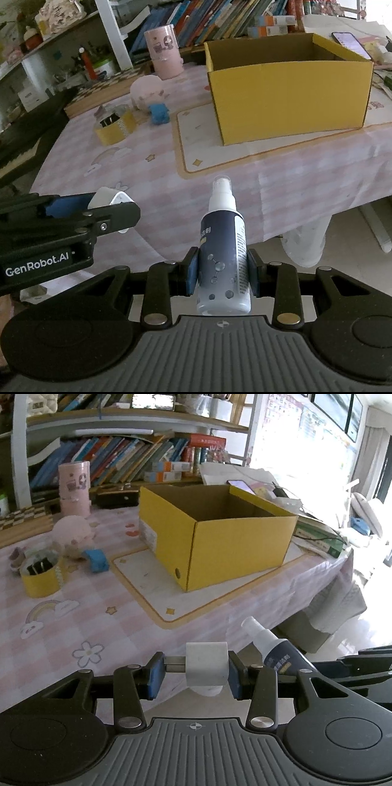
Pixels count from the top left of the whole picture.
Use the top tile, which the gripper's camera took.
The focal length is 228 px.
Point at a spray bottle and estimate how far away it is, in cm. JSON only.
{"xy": [222, 259], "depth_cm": 12.2}
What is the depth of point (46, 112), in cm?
58.5
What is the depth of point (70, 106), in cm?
54.9
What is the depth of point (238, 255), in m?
0.126
